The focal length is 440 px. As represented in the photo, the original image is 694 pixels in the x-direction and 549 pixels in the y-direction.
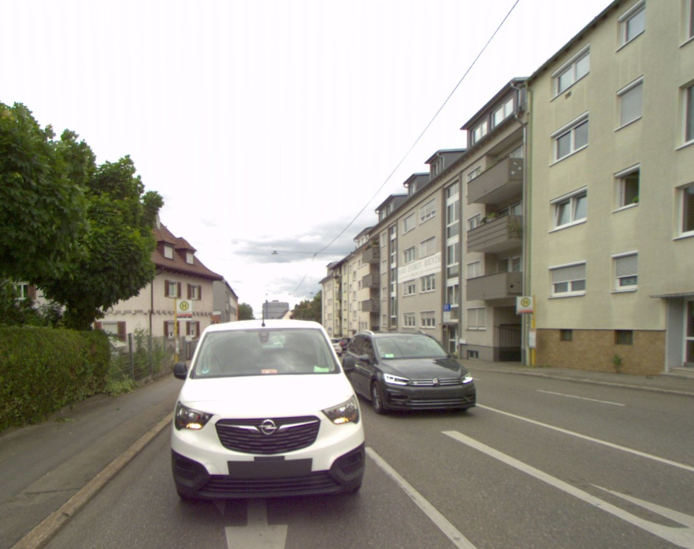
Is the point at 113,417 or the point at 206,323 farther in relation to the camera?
the point at 206,323

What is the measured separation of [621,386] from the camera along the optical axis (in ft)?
48.6

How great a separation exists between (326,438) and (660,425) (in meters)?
7.48

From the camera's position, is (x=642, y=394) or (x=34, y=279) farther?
(x=642, y=394)

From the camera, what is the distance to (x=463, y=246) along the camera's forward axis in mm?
29997

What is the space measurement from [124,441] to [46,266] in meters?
2.97

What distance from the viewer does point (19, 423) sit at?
227 inches

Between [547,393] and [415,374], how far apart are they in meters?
6.50

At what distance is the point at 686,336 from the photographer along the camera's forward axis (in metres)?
15.6

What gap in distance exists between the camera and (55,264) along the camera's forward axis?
20.7ft

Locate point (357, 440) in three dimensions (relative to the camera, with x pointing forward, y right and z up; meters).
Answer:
(3.73, 0.07, -1.44)

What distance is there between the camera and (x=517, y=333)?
2602 centimetres

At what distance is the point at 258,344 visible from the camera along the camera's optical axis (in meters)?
4.93

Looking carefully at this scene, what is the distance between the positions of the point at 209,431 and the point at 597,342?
733 inches

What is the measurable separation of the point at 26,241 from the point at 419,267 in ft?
110

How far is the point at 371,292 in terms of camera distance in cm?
5176

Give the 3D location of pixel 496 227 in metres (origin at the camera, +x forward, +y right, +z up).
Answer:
(24.35, 7.12, 2.16)

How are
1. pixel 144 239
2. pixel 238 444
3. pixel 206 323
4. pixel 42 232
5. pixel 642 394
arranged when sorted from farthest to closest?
pixel 206 323, pixel 642 394, pixel 144 239, pixel 42 232, pixel 238 444

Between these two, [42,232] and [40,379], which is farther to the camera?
[40,379]

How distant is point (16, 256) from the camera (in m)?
5.23

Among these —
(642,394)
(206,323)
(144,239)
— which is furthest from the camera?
(206,323)

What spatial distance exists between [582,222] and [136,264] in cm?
1770

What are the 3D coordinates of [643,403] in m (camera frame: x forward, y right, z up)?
(11.69, 7.01, -3.23)
